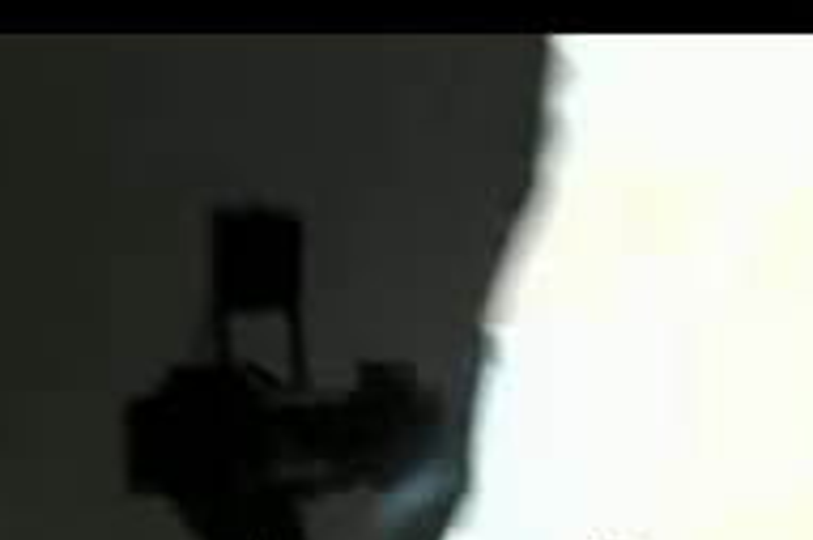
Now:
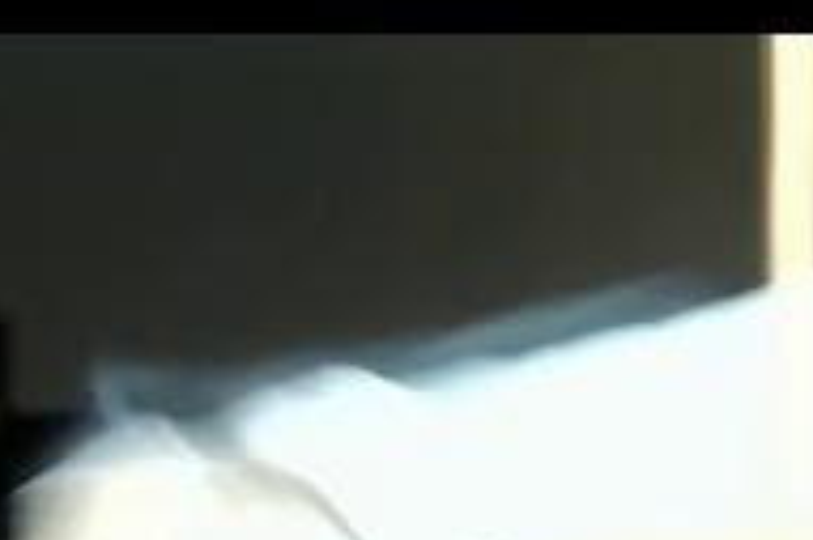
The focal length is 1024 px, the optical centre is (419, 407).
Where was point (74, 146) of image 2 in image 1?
out of view
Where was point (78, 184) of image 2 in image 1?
out of view
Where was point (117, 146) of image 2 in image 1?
out of view
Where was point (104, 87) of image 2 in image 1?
out of view
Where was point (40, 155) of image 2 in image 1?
out of view
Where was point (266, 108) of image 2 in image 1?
out of view
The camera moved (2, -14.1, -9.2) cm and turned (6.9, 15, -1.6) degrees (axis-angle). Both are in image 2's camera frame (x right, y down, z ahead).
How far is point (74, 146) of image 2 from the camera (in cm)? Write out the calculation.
In image 1: out of view, so can't triangulate
Estimated depth: about 32.9 cm
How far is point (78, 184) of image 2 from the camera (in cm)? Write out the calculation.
In image 1: out of view, so can't triangulate
Estimated depth: about 33.0 cm
